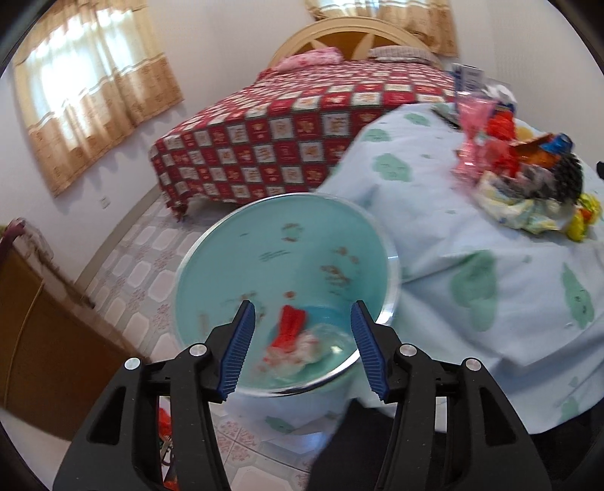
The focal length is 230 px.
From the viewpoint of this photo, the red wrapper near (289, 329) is 0.38 meters away.
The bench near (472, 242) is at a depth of 0.16 meters.
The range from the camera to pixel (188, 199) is 1.31 meters.
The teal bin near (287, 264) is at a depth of 0.35 meters.
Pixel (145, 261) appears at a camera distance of 1.26 meters.
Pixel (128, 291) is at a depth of 1.12 meters.
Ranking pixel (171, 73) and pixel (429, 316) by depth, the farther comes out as pixel (171, 73).
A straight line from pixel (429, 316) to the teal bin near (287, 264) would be 0.22 meters long.
